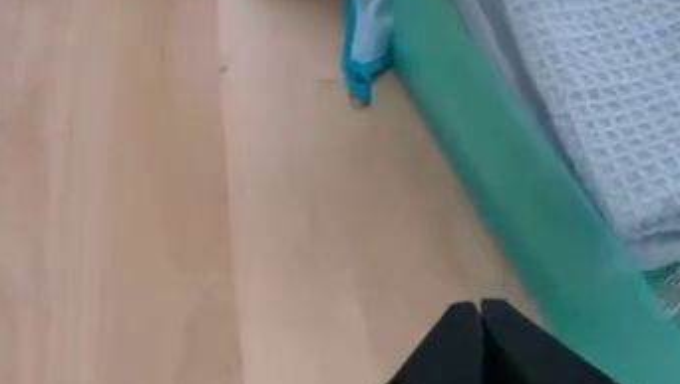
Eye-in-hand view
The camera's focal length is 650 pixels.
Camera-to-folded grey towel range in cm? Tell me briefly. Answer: Close to 24.4 centimeters.
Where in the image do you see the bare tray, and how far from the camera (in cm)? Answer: I'd need a view that shows the bare tray, and this one doesn't.
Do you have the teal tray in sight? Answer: Yes
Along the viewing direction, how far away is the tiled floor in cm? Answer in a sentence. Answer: This photo doesn't show any tiled floor.
